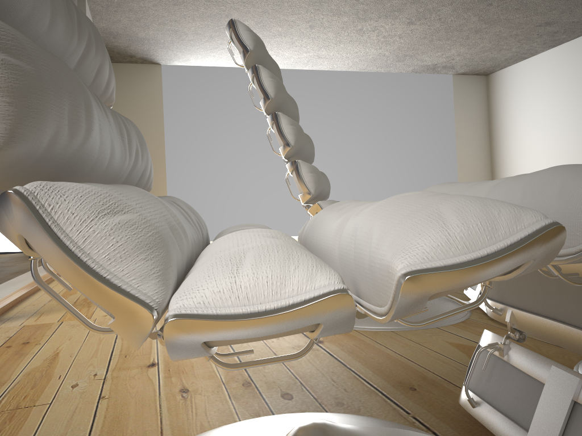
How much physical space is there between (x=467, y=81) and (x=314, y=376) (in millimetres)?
8002

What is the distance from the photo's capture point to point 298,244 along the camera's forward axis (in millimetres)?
398

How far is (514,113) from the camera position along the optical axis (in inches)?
305

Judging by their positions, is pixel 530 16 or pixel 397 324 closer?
pixel 397 324

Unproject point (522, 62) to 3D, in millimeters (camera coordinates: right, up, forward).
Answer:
(3460, 2102, 7545)

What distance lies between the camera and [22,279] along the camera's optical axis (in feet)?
8.17

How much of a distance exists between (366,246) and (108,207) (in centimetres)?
21

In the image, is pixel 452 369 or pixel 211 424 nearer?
pixel 211 424

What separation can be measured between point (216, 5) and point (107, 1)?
1.03 meters

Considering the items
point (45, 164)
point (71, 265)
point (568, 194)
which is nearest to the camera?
point (71, 265)

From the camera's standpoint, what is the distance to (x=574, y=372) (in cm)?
63

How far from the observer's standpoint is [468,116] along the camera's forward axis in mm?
8193

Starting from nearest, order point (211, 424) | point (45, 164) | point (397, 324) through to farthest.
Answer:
1. point (45, 164)
2. point (211, 424)
3. point (397, 324)

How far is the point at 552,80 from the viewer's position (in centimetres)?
700

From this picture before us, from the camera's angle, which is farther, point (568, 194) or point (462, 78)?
point (462, 78)

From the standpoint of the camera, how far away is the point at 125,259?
12.7 inches

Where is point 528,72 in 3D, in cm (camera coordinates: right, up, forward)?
(350, 192, 743)

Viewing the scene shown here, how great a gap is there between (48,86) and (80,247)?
132 millimetres

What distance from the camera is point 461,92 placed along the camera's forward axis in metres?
8.17

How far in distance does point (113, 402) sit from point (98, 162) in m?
0.69

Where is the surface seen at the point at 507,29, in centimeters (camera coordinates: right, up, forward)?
(262, 211, 611)

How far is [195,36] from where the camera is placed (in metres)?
5.84

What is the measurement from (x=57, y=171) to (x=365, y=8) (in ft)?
17.5
